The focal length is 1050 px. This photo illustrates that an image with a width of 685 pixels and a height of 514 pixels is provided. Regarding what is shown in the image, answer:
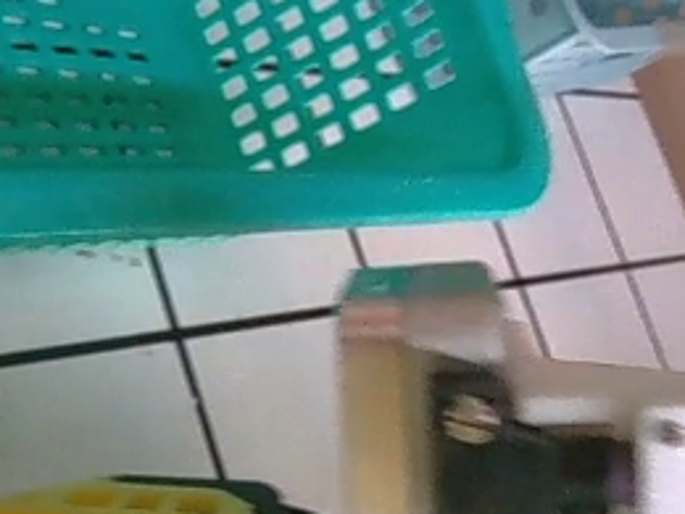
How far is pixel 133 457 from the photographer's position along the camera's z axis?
0.975 feet

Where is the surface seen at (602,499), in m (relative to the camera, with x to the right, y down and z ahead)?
(0.032, 0.030, 0.133)

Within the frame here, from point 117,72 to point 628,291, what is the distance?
305mm

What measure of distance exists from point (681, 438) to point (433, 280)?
0.133ft

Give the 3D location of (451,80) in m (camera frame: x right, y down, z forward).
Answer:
(0.032, -0.052, 0.323)

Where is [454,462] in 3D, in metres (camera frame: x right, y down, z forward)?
(0.014, 0.027, 0.136)

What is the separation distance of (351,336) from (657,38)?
36.3cm

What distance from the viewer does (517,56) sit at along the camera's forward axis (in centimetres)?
32.2

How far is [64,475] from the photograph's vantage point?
0.279 metres

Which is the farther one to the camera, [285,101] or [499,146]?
[285,101]

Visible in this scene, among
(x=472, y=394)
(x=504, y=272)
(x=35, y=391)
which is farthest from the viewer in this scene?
(x=504, y=272)

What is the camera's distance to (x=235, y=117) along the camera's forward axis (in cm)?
36.0

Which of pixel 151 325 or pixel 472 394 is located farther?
pixel 151 325

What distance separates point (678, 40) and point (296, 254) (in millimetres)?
213

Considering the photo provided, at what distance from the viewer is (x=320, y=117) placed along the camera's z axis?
1.129 ft

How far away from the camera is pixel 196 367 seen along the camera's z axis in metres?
0.327

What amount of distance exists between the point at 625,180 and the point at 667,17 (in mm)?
89

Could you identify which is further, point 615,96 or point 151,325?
point 615,96

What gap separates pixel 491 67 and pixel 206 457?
14.4 cm

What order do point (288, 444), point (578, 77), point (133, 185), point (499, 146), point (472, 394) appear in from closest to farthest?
point (472, 394), point (133, 185), point (499, 146), point (288, 444), point (578, 77)

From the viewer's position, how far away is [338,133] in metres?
0.341

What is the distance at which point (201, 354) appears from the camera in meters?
0.330

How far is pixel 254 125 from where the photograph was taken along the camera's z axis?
1.166ft
